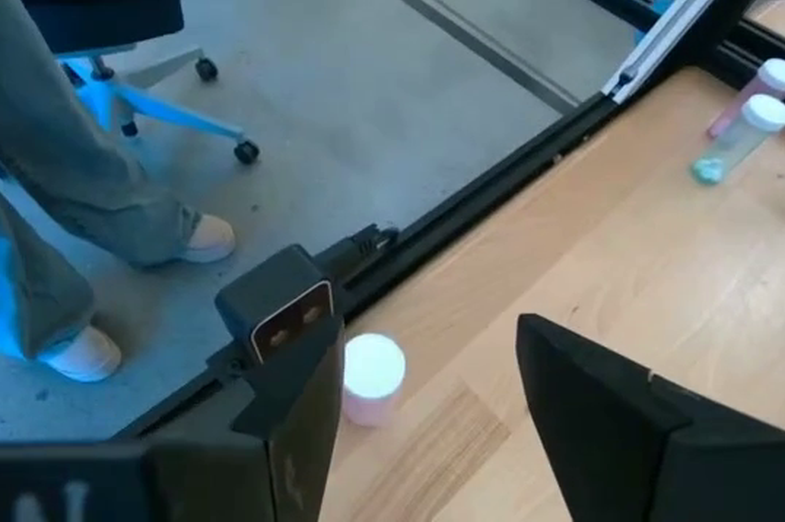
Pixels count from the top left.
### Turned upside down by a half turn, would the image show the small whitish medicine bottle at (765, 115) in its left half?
yes

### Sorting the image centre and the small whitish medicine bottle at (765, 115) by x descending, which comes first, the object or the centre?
the object

